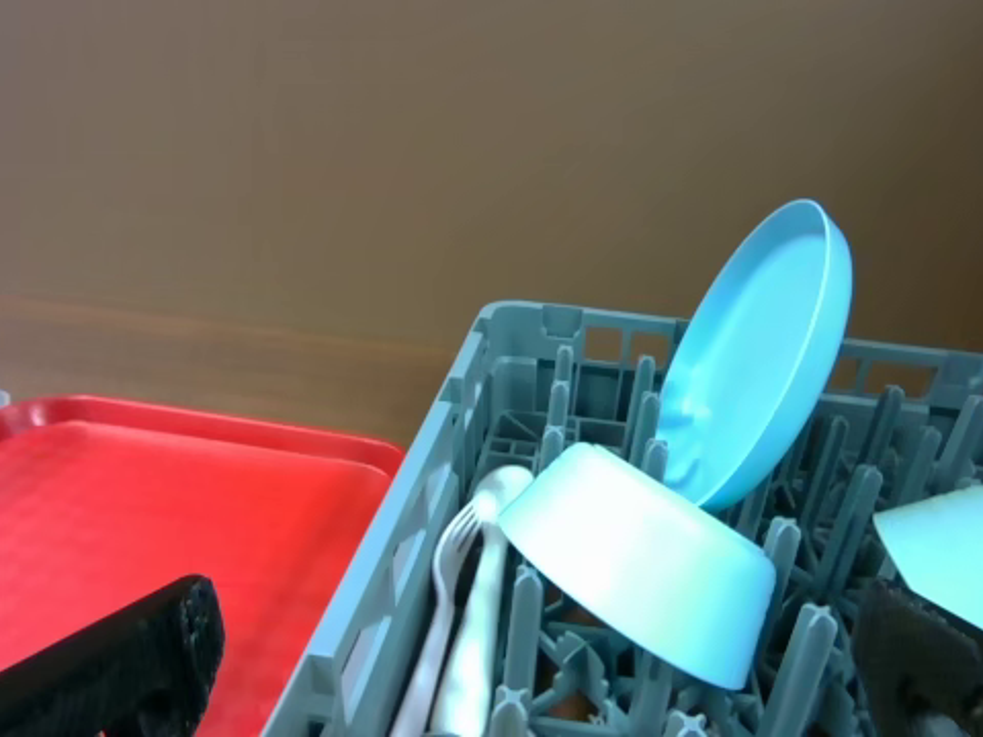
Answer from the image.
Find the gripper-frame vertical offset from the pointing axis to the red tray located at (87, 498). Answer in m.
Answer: Down: 0.163 m
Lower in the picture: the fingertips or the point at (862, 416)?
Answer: The fingertips
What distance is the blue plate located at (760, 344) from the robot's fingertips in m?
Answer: 0.330 m
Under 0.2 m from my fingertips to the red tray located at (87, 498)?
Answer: No
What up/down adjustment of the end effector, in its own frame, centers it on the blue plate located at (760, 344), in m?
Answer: Down: 0.080 m
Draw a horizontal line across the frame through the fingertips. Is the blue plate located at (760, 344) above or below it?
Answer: Above
